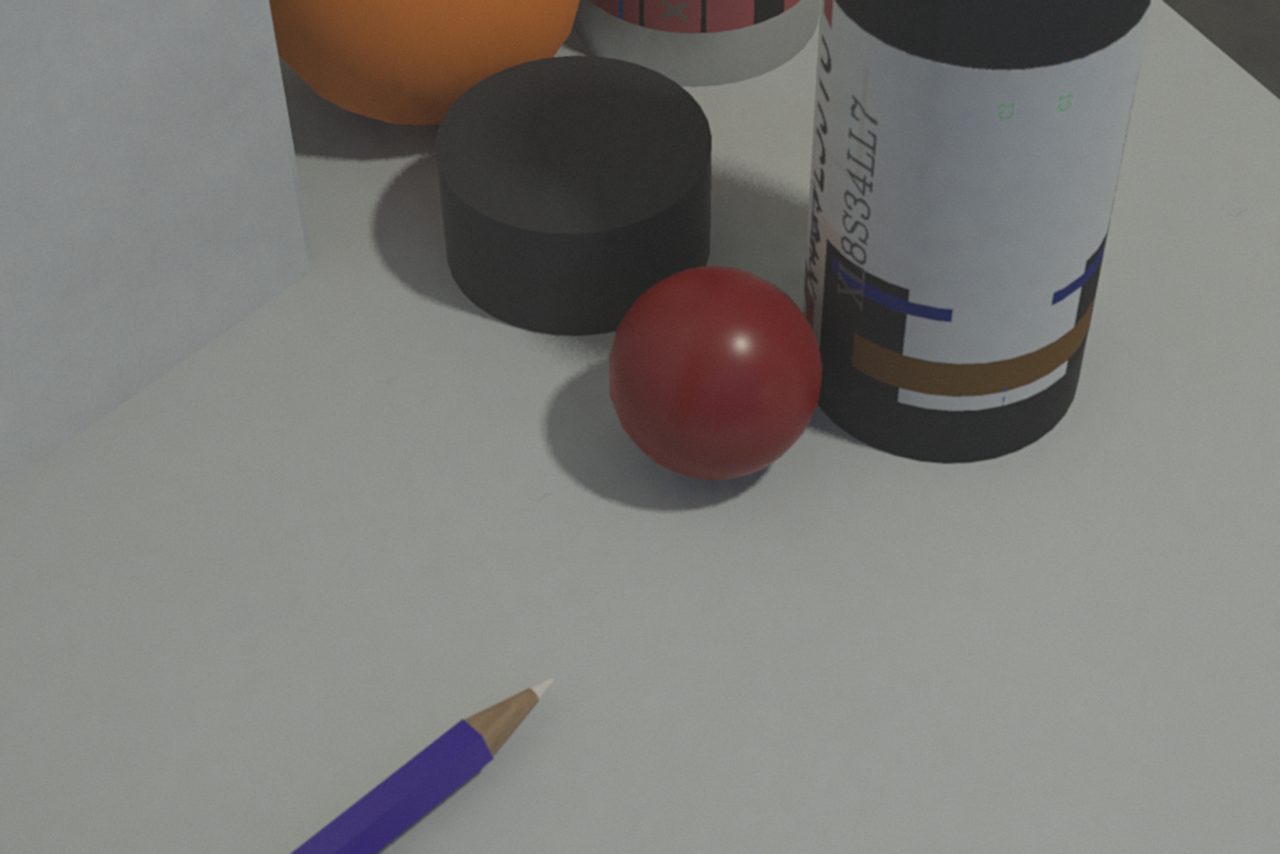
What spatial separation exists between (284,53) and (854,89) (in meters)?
0.15

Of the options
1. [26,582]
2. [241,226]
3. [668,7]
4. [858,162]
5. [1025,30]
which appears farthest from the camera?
[668,7]

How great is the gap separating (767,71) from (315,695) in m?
0.19

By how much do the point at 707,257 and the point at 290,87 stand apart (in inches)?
4.41

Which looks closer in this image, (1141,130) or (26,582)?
(26,582)

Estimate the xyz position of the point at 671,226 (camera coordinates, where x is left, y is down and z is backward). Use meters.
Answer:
(-0.006, -0.040, -0.428)

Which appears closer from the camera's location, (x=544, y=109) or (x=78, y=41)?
(x=78, y=41)

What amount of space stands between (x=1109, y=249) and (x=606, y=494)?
0.12 metres

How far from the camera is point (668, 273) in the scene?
436 millimetres

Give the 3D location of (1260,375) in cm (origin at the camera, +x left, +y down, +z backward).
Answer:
(-12.3, -1.0, -42.9)

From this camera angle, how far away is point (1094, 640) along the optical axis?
15.15 inches

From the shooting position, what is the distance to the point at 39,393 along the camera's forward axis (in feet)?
1.34

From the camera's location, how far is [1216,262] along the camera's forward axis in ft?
1.48

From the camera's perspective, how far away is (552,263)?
0.42m

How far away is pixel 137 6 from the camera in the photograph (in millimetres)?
379

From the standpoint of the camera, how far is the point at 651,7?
479mm

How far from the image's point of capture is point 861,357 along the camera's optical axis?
1.320ft
